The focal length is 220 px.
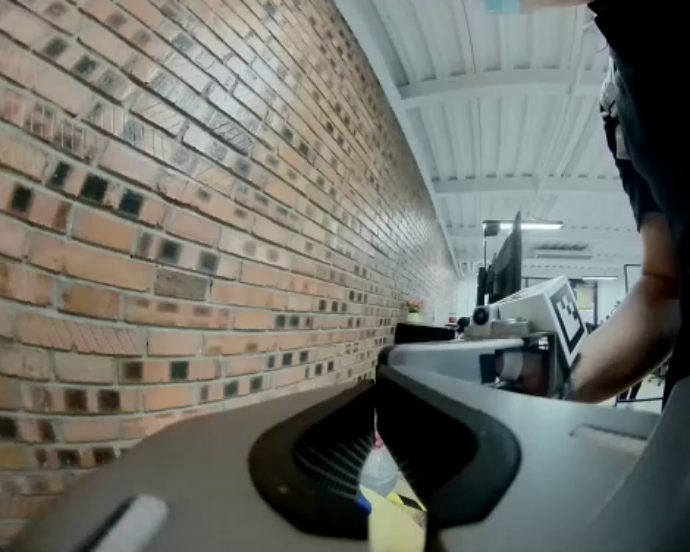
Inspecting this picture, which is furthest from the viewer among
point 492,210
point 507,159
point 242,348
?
point 492,210

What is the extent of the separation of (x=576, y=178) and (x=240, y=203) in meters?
3.846

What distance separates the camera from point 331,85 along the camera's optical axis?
75.2cm

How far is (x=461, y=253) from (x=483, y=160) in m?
2.046

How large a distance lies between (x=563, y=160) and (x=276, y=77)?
3252 millimetres

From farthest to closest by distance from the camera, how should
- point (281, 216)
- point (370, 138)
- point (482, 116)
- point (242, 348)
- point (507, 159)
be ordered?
point (507, 159) > point (482, 116) > point (370, 138) > point (281, 216) > point (242, 348)

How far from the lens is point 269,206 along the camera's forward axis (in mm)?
605

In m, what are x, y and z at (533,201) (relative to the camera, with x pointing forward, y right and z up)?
(2.591, 2.911, 1.138)

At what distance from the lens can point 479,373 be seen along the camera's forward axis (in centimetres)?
12.8

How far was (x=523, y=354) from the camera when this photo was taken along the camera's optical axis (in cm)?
13.8

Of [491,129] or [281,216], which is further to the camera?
[491,129]

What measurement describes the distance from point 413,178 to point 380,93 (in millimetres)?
842

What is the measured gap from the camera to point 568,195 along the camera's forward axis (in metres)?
2.234

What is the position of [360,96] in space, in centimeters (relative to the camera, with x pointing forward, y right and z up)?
(95.5, 5.4, 94.2)

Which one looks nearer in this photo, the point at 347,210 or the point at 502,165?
the point at 347,210

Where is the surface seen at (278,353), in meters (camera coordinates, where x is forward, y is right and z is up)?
(0.670, -0.209, -0.238)

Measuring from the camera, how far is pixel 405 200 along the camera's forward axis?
168.2cm

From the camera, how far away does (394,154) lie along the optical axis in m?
1.394

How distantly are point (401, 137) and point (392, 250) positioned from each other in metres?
0.935

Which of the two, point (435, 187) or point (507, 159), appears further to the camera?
point (435, 187)

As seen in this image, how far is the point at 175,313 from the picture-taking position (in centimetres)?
41.9

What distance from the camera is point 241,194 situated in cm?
52.7

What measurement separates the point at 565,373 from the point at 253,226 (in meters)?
0.652
